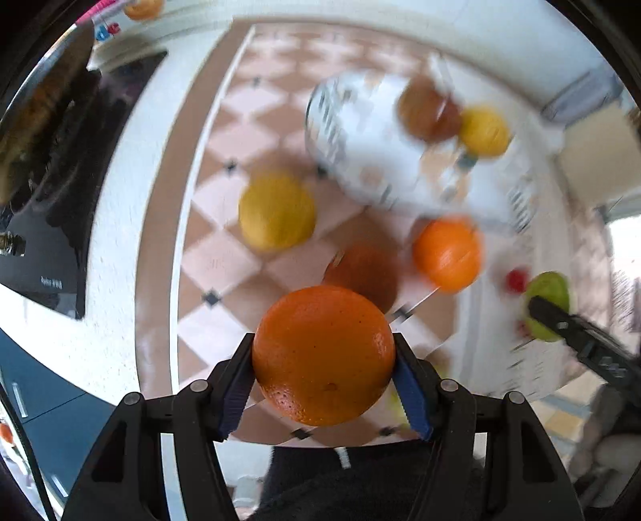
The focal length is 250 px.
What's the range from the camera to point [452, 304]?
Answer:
230 millimeters
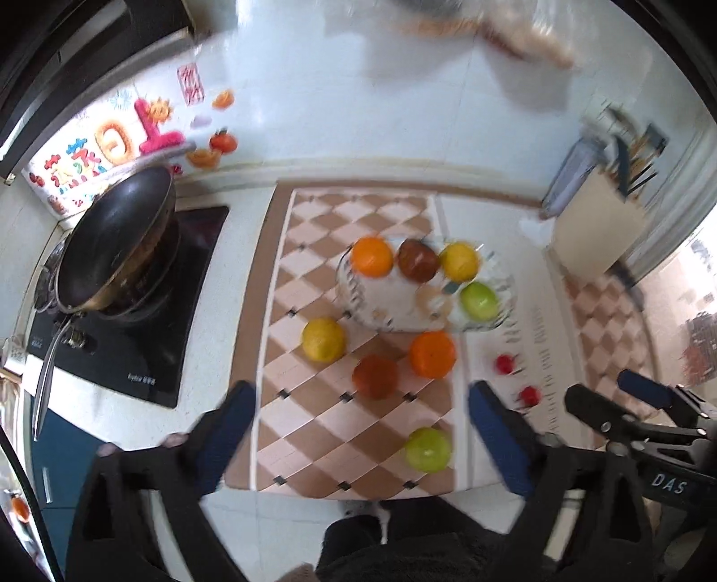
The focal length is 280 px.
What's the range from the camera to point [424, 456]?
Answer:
275 millimeters
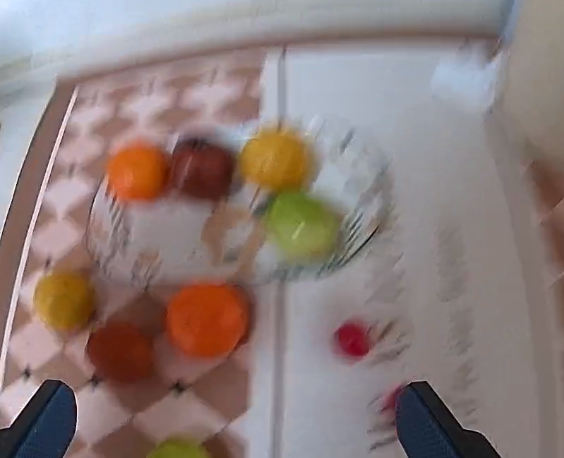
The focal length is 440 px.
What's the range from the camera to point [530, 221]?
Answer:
365 millimeters
